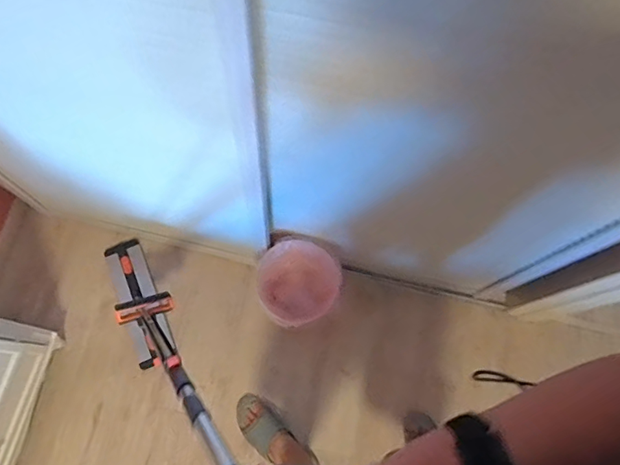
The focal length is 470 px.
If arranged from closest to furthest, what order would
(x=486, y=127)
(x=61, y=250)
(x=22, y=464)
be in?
(x=486, y=127)
(x=22, y=464)
(x=61, y=250)

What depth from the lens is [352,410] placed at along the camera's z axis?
144.6 cm

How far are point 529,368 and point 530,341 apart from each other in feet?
0.261

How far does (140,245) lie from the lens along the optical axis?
1.547 m

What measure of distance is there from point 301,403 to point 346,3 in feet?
3.921

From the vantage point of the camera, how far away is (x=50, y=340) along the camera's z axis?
4.341 feet

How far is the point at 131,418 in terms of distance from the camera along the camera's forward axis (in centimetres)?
138.8

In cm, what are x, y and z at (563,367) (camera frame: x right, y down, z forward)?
(76.2, 40.9, 148.5)

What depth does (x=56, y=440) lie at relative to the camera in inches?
53.34

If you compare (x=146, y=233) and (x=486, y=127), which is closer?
(x=486, y=127)

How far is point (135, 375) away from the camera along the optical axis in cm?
141.6

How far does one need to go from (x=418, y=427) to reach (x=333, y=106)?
1.051 m

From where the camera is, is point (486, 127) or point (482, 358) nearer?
point (486, 127)

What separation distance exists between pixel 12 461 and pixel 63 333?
0.378 m

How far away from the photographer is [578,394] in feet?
1.363

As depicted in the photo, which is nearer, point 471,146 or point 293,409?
point 471,146

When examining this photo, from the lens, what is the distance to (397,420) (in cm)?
144.4

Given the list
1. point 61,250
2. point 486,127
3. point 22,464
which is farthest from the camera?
point 61,250

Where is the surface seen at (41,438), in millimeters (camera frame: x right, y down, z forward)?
(-802, 617, 1348)

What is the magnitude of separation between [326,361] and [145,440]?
59.4 cm

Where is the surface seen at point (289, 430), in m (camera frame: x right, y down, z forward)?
(-0.063, 0.591, 1.398)

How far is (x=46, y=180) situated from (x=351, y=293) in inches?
37.86

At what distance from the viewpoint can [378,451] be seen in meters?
1.418
